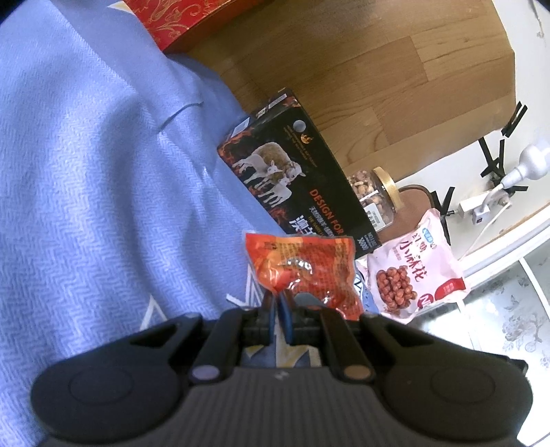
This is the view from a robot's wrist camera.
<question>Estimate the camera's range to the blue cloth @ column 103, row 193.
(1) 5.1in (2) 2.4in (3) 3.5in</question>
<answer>3</answer>
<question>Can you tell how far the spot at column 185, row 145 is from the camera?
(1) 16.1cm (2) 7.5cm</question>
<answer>1</answer>
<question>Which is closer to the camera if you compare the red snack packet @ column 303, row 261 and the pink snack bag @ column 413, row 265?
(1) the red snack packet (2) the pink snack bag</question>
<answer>1</answer>
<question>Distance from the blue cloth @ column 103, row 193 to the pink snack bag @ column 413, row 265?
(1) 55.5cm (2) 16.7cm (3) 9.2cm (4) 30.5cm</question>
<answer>1</answer>
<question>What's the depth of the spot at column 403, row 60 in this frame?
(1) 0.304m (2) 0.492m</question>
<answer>1</answer>
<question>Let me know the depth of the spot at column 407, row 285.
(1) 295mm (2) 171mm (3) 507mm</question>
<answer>3</answer>
